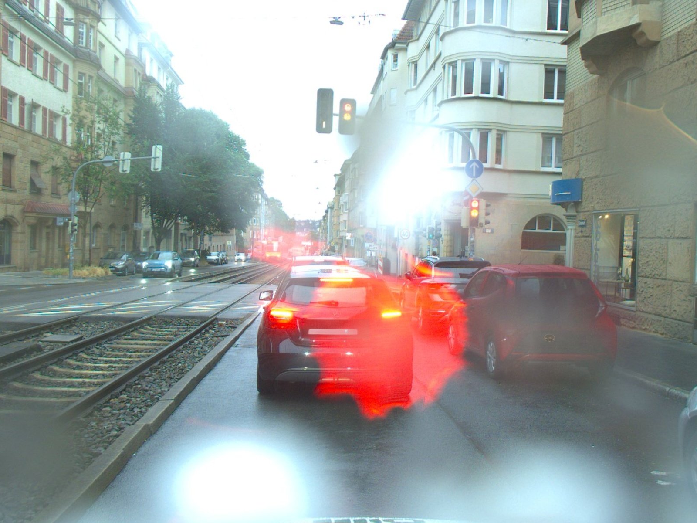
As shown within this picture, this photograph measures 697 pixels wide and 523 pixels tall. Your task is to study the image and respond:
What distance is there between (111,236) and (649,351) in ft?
171

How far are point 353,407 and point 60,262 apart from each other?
4233 cm

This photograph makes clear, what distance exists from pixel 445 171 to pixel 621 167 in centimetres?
1919

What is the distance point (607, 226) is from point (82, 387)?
1321 cm

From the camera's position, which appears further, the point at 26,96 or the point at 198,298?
the point at 26,96

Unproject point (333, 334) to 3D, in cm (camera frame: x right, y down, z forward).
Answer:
(-16, 75, 757)

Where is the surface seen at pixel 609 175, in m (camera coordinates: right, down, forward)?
(6.12, -1.91, 16.64)

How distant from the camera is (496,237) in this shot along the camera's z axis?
34.6 metres

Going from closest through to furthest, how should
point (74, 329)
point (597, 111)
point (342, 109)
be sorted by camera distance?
1. point (74, 329)
2. point (597, 111)
3. point (342, 109)

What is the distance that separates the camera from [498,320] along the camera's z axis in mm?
9252

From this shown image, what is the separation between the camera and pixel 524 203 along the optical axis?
34.7 meters

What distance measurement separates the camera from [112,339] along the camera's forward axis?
13.0 meters

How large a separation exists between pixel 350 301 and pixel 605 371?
12.6ft

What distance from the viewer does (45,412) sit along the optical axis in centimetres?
728

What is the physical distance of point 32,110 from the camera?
130 feet

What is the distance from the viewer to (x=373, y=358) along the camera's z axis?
7548mm

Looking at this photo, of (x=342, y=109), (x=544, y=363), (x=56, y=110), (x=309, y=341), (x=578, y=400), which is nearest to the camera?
(x=309, y=341)

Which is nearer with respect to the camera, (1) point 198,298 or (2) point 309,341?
(2) point 309,341

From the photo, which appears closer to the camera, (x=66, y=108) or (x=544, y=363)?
(x=544, y=363)

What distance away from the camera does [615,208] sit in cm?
1628

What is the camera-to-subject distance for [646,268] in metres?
14.7

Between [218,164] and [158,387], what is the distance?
51.5 m

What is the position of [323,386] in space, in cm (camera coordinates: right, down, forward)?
(-27, 127, 750)
